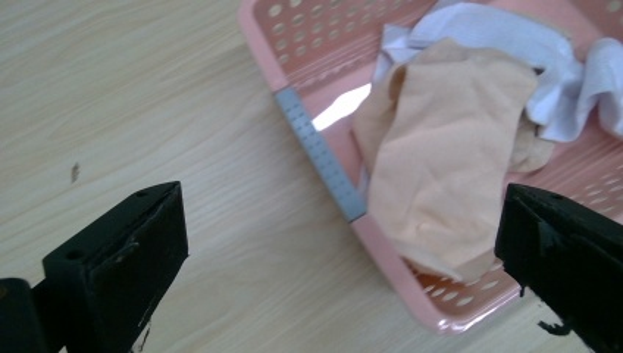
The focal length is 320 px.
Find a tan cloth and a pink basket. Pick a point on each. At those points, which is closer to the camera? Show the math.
Tan cloth: pixel (447, 113), depth ≈ 20.1 cm
Pink basket: pixel (315, 38), depth ≈ 24.3 cm
Compare the depths: 20.1 < 24.3
Closer to the camera: tan cloth
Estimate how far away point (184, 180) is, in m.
0.246
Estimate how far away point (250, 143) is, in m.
0.253
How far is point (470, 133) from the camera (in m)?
0.198
